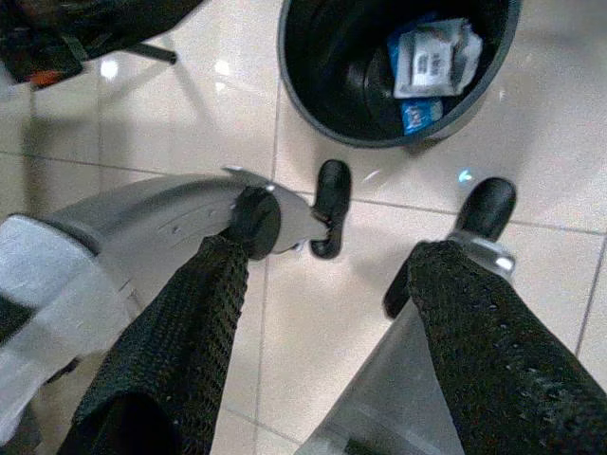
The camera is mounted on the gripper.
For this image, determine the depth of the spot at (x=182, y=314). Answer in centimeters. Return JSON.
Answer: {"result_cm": 6.8}
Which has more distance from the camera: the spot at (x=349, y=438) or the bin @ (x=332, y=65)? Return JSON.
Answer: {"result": "bin @ (x=332, y=65)"}
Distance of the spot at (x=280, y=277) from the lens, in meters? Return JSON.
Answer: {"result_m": 0.781}
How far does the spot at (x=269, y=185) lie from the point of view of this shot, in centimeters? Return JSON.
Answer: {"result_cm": 45.0}
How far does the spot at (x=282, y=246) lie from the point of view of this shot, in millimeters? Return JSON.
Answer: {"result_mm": 456}
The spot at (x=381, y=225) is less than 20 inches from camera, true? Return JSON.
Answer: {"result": false}
